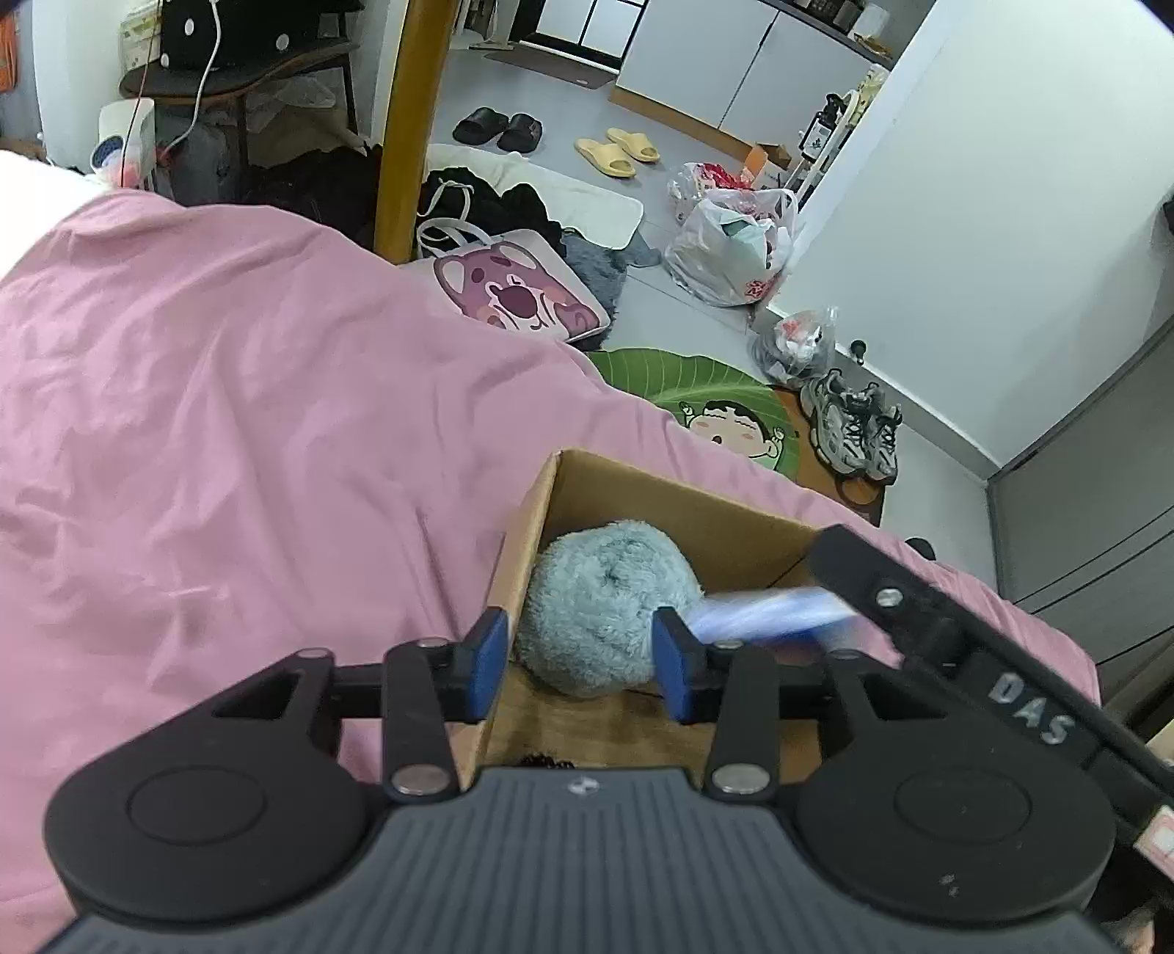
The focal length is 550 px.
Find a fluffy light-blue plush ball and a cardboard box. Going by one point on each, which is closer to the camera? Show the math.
Fluffy light-blue plush ball: at (596, 584), depth ≈ 25.1 cm
Cardboard box: at (735, 548), depth ≈ 28.7 cm
Depths: 25.1 < 28.7
Closer to the camera: fluffy light-blue plush ball
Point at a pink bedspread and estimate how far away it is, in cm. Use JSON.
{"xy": [258, 448], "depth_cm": 29.7}
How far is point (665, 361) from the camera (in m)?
1.130
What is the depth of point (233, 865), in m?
0.039
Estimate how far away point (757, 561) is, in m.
0.292
